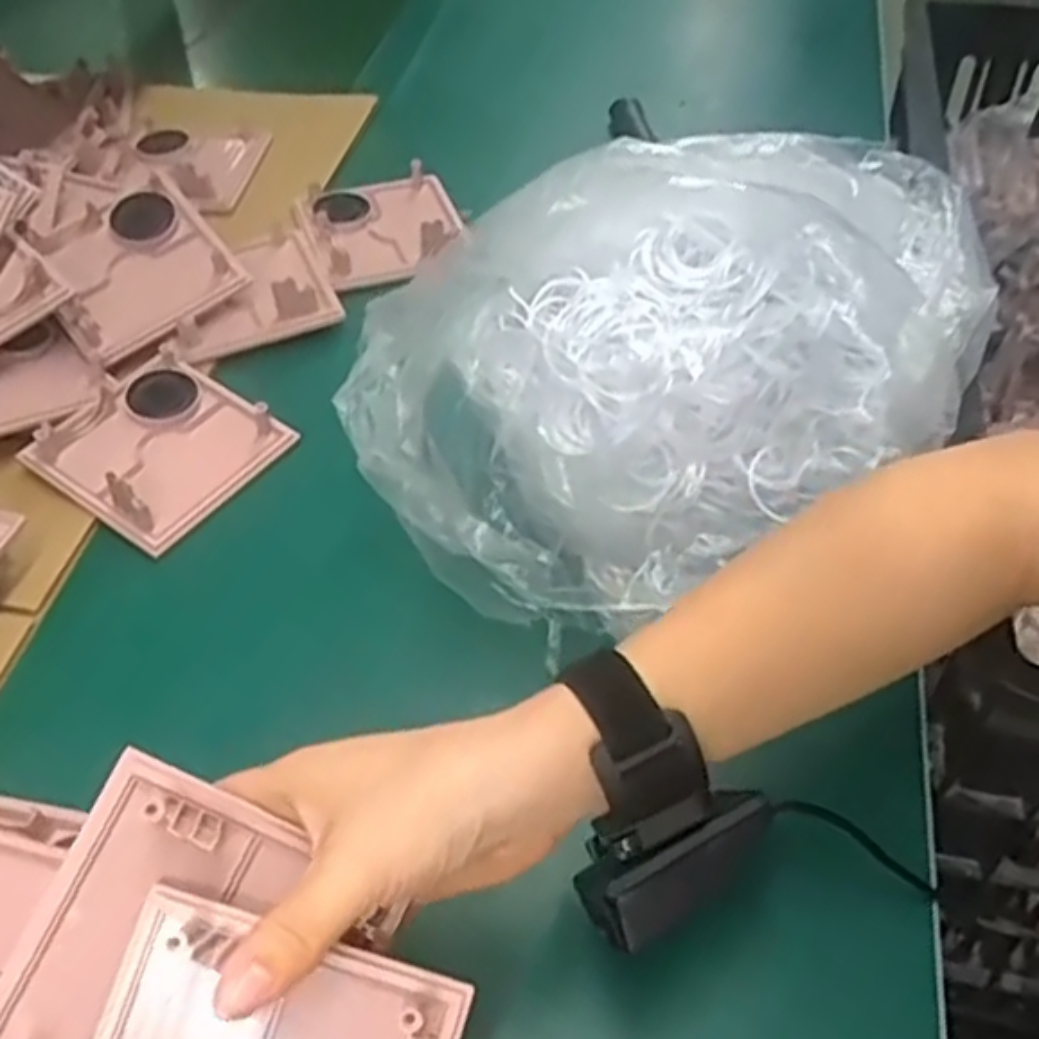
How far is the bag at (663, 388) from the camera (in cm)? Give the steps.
Edges: (400, 518), (959, 184)
Real size ≈ 30.0 cm
Size in pixels = √((959 − 400)² + (518 − 184)²) = 651 px
Focal length ≈ 1060 px
Distance from the camera = focal length × real size / size in pixels = 1060 × 30.0 / 651 = 48.8 cm
